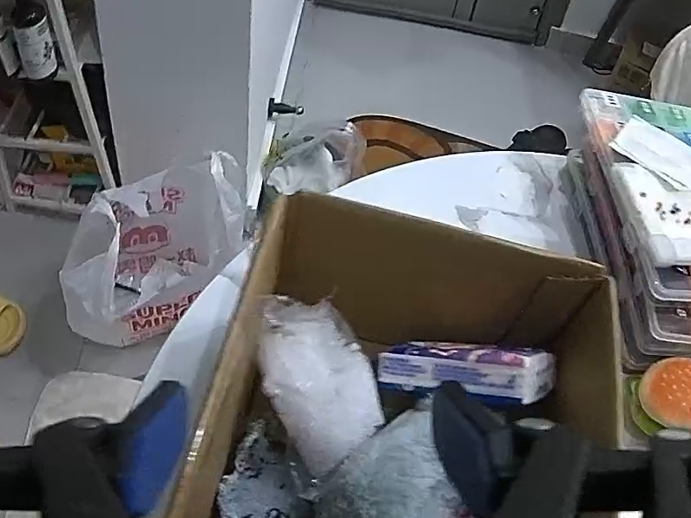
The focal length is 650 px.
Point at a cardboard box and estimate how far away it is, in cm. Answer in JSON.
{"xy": [431, 259], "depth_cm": 29.0}
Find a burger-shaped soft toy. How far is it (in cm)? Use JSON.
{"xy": [679, 394], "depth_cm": 31.1}
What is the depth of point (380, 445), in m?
0.244
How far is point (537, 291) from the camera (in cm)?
28.7
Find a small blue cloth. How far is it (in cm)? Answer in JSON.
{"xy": [258, 507], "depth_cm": 25.0}
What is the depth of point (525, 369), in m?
0.258
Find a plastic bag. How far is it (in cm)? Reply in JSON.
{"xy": [145, 259], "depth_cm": 101.5}
